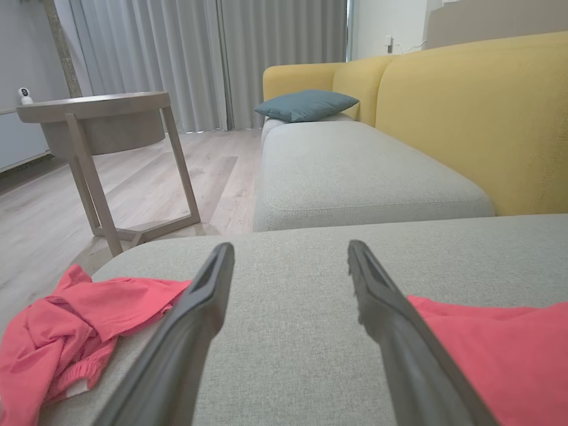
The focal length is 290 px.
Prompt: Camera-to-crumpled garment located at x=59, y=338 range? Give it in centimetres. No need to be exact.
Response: 26

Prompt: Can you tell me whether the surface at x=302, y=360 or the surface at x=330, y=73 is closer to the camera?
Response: surface at x=302, y=360

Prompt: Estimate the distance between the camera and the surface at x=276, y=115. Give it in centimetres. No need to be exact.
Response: 178

